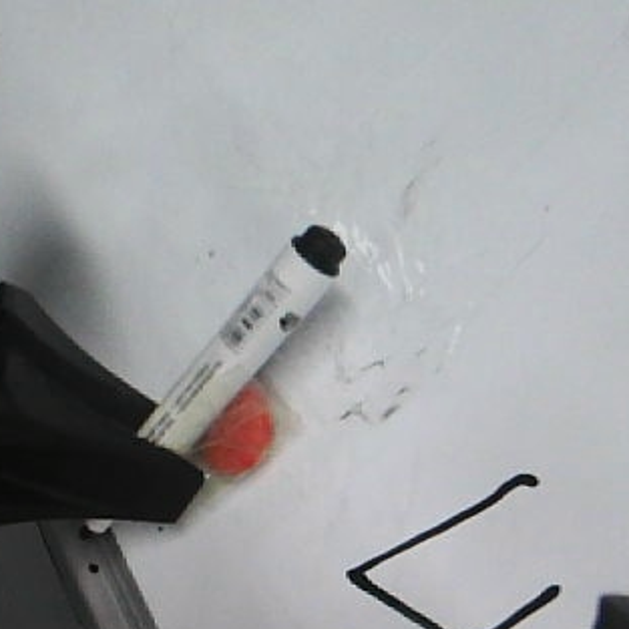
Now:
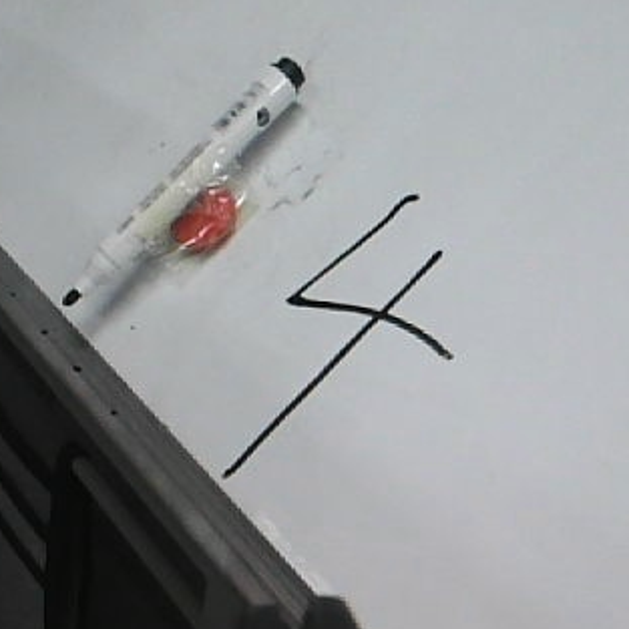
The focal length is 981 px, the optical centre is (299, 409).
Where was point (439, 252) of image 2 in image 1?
[555, 587]
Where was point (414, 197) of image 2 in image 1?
[532, 481]
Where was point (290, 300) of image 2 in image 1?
[351, 574]
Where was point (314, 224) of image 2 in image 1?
[393, 466]
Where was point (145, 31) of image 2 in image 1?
[200, 50]
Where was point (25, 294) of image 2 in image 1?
hidden
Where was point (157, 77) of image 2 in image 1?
[211, 138]
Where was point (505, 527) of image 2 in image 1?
out of view
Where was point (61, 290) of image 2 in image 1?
hidden
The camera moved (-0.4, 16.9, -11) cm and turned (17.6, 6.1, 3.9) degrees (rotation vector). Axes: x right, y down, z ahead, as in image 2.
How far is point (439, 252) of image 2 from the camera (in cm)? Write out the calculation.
Same point in image 1: (555, 587)
Lens distortion: small
Without the rotation = (555, 587) rotated by (-17.6, -6.1, -3.9) degrees = (490, 902)
Parallax in y = 902 − 252 = 650 px
Pixels from centre = 902 − 409 = 493 px
Depth = (focal length × move down − pixels from centre × move ahead) / parallax = (981 × 16.9 − 493 × (-11)) / 650 = (16578.9 − (-5423)) / 650 = 22001.9 / 650 = 33.8 cm
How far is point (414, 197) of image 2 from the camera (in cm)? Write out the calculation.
Same point in image 1: (532, 481)
Lens distortion: small
Without the rotation = (532, 481) rotated by (-17.6, -6.1, -3.9) degrees = (451, 783)
Parallax in y = 783 − 197 = 586 px
Pixels from centre = 783 − 409 = 374 px
Depth = (focal length × move down − pixels from centre × move ahead) / parallax = (981 × 16.9 − 374 × (-11)) / 586 = (16578.9 − (-4114)) / 586 = 20692.9 / 586 = 35.3 cm
